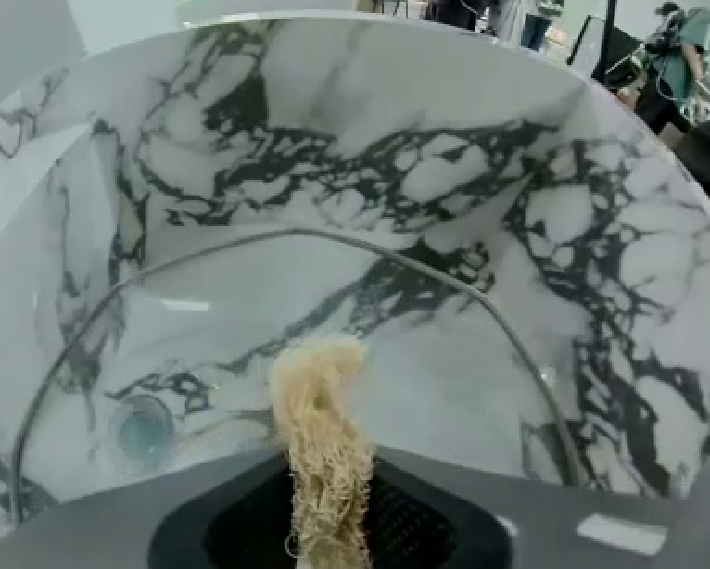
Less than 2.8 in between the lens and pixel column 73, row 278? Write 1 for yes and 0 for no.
0
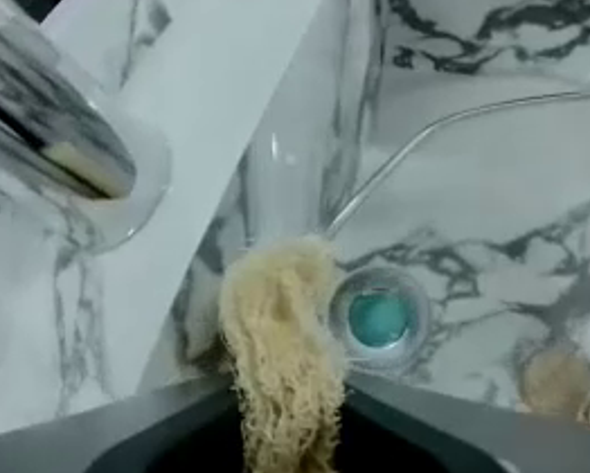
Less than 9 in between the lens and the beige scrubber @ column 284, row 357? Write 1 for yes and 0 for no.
1
